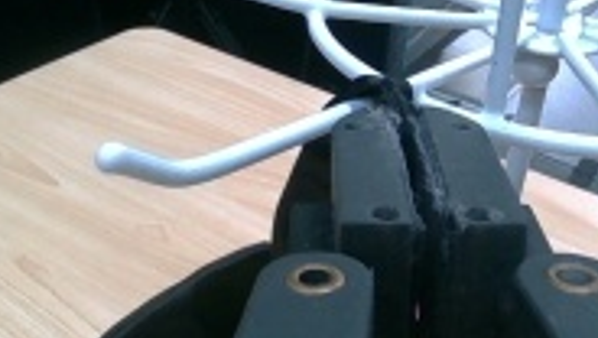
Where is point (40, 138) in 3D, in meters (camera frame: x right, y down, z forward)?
(-0.164, -0.020, 0.464)

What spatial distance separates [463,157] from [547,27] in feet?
0.232

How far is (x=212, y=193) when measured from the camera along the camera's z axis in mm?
423

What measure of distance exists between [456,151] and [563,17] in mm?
73

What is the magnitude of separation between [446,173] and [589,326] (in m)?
0.028

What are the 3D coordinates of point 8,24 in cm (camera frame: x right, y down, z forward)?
(-50.0, -25.2, 124.5)

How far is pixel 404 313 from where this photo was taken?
0.261ft

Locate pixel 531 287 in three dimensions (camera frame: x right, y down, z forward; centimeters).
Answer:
(2.3, 1.2, 6.9)

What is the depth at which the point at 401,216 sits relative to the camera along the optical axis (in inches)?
3.09

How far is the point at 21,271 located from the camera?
14.51 inches

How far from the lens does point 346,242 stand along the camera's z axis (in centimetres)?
7.8

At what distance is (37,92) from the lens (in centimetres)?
51.1

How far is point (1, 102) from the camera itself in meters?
0.499

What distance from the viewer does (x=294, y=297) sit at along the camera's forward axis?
6.8 cm

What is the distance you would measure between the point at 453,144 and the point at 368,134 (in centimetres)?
1.2

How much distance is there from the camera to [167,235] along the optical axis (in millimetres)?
393
